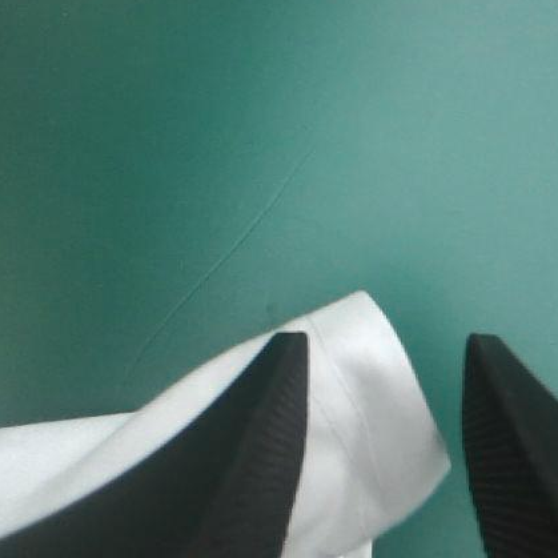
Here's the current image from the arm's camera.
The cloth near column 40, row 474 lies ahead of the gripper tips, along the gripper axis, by 35 mm.
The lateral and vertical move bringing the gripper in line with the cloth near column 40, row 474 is 90 mm to the left and 54 mm down.
